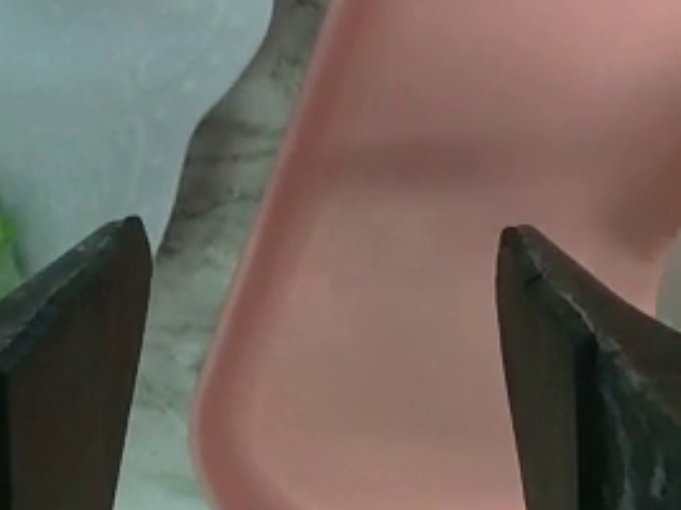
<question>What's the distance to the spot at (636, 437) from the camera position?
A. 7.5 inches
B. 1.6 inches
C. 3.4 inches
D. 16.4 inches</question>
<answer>C</answer>
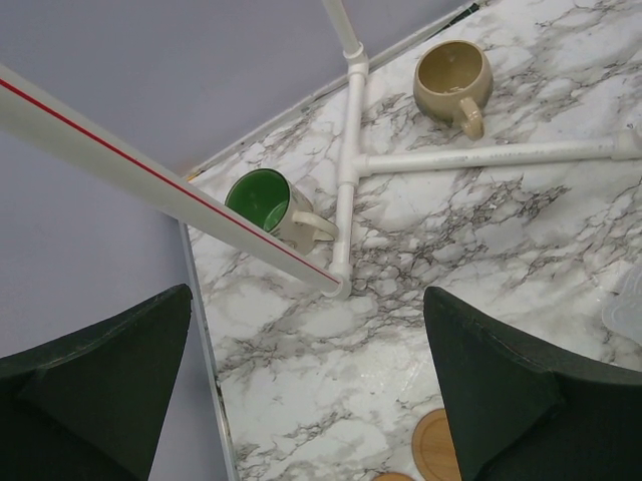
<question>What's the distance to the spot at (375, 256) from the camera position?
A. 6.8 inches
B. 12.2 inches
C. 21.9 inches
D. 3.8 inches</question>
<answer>C</answer>
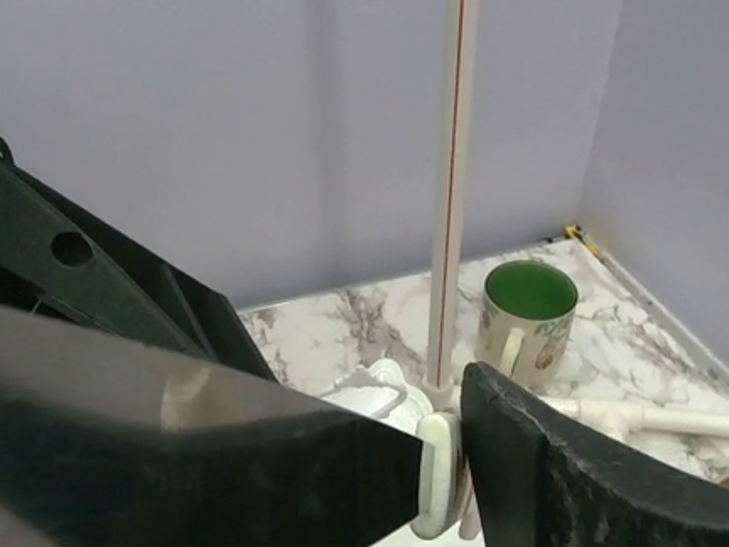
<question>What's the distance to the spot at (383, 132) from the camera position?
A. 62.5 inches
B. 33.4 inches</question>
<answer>B</answer>
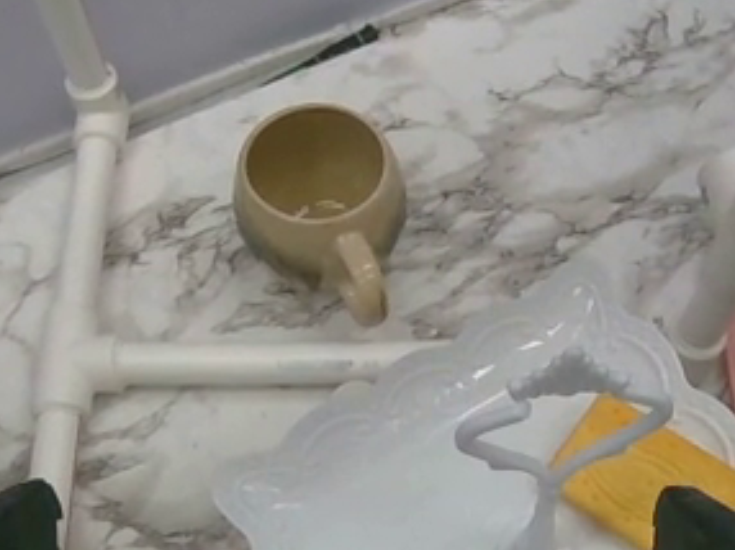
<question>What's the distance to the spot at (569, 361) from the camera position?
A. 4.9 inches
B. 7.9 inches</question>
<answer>B</answer>
